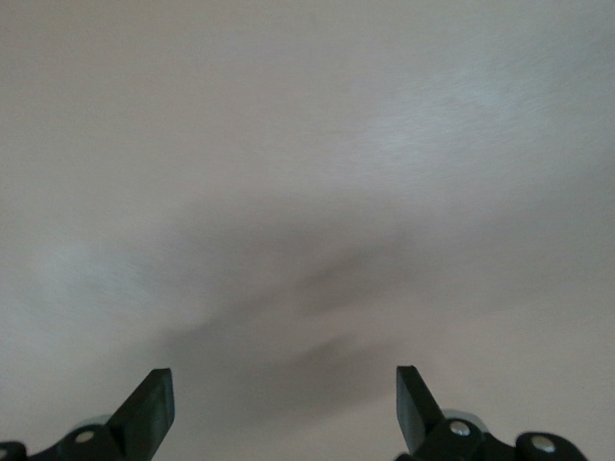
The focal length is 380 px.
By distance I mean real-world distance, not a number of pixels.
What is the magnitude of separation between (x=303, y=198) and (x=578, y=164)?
147 millimetres

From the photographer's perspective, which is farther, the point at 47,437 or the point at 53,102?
the point at 47,437

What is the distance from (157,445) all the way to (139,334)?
0.107m

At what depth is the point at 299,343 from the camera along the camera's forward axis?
21.9 cm

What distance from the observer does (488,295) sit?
0.208 metres

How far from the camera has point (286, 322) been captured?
0.218m

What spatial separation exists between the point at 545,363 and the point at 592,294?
46mm

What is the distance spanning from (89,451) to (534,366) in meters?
0.217

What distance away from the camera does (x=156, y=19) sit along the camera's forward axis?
8.08 inches

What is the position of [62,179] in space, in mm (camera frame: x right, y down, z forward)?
(-143, -30, 220)

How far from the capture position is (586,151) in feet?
0.644

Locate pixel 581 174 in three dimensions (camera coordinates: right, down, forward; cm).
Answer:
(14.5, -3.0, 19.8)

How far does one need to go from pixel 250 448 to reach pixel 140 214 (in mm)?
155

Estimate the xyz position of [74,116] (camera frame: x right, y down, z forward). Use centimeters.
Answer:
(-13.2, -6.5, 21.5)

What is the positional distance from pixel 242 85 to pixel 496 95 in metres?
0.135

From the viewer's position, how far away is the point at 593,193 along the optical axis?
19.8cm

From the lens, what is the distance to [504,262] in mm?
206

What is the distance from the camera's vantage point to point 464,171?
202 mm

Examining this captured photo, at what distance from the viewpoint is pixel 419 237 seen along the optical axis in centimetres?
20.8

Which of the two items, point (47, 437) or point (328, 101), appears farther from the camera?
point (47, 437)

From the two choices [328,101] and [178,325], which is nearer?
[328,101]
